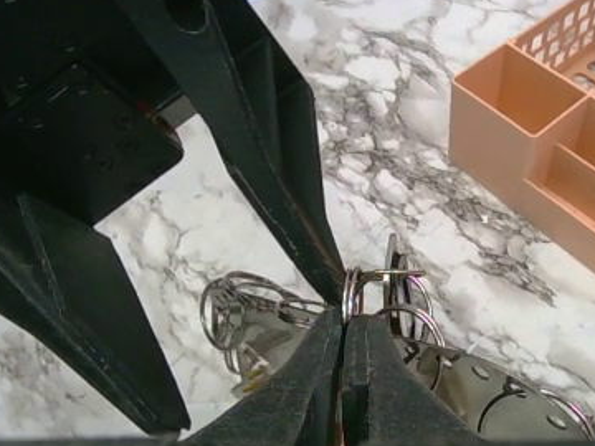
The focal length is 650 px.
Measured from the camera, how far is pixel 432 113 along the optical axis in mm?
587

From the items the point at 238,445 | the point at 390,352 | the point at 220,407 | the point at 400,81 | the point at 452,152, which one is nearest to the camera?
the point at 238,445

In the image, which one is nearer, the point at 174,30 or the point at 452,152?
the point at 174,30

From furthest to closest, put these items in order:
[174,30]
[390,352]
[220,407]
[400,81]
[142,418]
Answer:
[400,81]
[220,407]
[142,418]
[174,30]
[390,352]

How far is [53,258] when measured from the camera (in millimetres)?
171

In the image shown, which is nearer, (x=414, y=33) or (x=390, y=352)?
(x=390, y=352)

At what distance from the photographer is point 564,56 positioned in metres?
0.57

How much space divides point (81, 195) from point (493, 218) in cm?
37.7

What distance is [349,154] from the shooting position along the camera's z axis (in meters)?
0.57

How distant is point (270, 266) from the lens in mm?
515

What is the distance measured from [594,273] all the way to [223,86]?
404mm

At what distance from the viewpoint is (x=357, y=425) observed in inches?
3.25

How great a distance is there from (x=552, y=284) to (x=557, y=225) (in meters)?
0.04

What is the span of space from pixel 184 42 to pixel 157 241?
16.36 inches

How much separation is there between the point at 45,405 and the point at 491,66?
415 mm

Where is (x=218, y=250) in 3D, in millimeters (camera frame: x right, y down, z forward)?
(-61, 22, 531)

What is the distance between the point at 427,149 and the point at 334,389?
483 millimetres

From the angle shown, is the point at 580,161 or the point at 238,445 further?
the point at 580,161

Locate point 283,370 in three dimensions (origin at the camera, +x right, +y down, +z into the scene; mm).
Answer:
(-2, 24, 105)

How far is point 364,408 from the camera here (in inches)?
3.45

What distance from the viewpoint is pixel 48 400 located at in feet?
1.56

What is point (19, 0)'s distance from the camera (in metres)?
0.15

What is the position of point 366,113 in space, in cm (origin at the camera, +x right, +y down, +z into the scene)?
(6.4, -10.1, 59.9)
